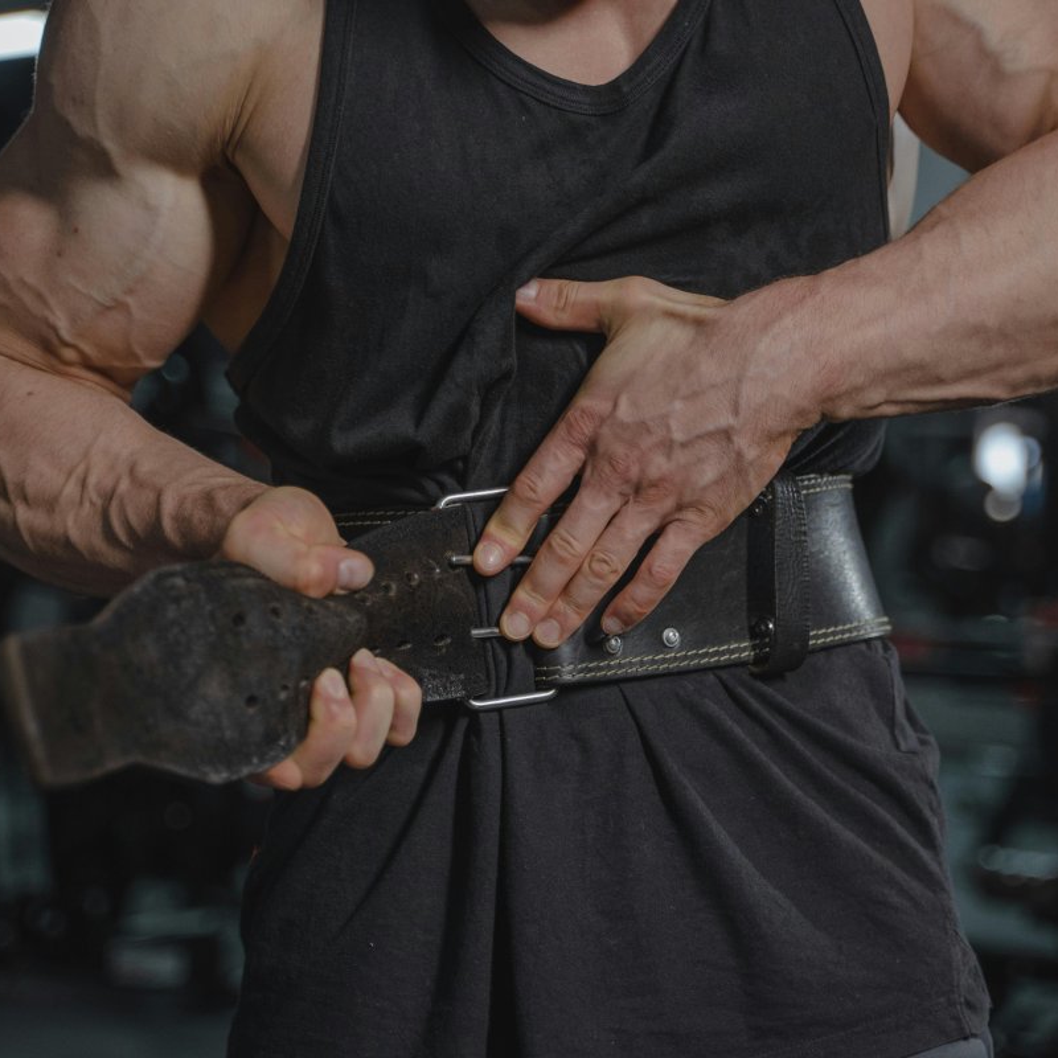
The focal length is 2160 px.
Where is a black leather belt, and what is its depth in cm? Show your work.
Position in the image: (415, 614)
Opposite edges: (3, 697), (866, 564)
Apparent span = √((866 - 3)² + (697 - 564)²) = 873 px
Physical span ≈ 44.5 cm
Distance = focal length × physical span / apparent span = 2160 × 44.5 / 873 = 110.1 cm
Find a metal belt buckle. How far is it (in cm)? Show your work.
Position in the image: (489, 631)
Opposite edges: (468, 492), (511, 706)
Apparent span = √((511 - 468)² + (706 - 492)²) = 218 px
Physical span ≈ 11.6 cm
Distance = focal length × physical span / apparent span = 2160 × 11.6 / 218 = 114.9 cm
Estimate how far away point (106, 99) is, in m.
1.174
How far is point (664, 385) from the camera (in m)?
1.145
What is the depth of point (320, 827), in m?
1.171
